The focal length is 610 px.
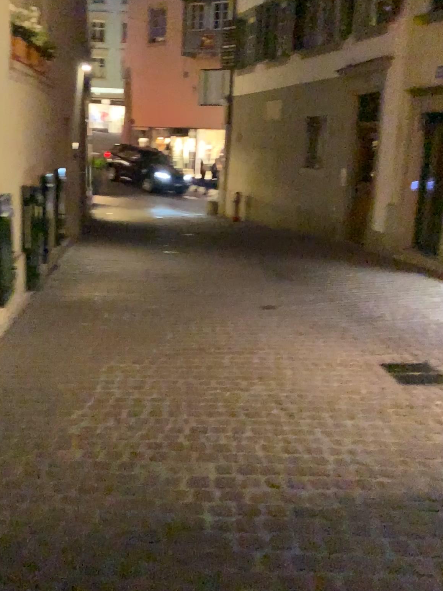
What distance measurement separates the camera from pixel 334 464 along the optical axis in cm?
302

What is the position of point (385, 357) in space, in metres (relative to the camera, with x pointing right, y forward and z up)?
(1.28, 4.79, -0.48)

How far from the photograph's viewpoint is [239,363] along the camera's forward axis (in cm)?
443

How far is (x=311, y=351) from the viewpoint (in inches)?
189

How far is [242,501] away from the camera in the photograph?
8.63 feet

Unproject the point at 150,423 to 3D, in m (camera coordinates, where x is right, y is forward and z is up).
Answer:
(-0.39, 3.33, -0.69)

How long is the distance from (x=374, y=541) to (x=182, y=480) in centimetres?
85

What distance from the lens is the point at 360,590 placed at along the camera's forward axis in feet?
6.93

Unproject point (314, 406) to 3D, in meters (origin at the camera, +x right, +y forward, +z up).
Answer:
(0.56, 3.73, -0.67)

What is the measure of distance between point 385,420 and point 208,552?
1.68 metres

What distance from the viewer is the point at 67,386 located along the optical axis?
378cm

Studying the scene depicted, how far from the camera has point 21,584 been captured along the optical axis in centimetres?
202

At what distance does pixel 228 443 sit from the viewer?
3157mm

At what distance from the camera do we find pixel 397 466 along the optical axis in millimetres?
3030
